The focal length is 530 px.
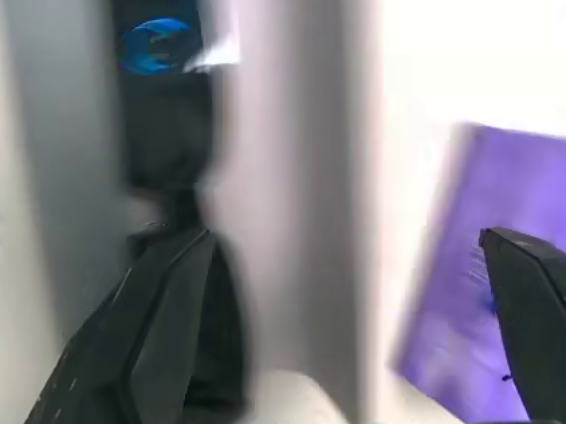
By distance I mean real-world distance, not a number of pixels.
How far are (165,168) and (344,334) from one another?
0.355ft

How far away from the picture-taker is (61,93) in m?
0.130

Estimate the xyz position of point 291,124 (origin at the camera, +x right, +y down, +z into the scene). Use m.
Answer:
(0.003, -0.030, 0.182)

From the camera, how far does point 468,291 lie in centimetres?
21.6

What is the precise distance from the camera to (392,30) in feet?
0.635

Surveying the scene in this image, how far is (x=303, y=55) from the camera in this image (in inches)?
7.00

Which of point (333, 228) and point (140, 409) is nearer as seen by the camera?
point (140, 409)

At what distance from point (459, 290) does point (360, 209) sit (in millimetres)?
56

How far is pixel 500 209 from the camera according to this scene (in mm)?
211

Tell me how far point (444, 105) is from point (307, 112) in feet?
0.217

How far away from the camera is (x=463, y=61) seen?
0.214 m

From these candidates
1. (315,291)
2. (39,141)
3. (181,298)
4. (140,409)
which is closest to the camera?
(140,409)

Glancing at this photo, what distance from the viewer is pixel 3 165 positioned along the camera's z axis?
0.143 m

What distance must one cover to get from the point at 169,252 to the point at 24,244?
6.8cm

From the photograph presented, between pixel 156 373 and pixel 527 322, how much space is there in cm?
6.8

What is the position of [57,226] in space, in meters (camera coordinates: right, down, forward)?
(-0.065, 0.004, 0.154)

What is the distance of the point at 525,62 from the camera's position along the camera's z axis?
23.2cm

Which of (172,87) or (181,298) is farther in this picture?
(172,87)

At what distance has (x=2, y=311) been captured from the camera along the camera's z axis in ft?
0.503

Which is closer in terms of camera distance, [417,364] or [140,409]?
[140,409]

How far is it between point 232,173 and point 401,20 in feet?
0.283

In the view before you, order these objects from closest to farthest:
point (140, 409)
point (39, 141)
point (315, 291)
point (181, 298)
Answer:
point (140, 409), point (181, 298), point (39, 141), point (315, 291)

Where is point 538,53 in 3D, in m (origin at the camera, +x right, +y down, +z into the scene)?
(0.116, -0.072, 0.235)
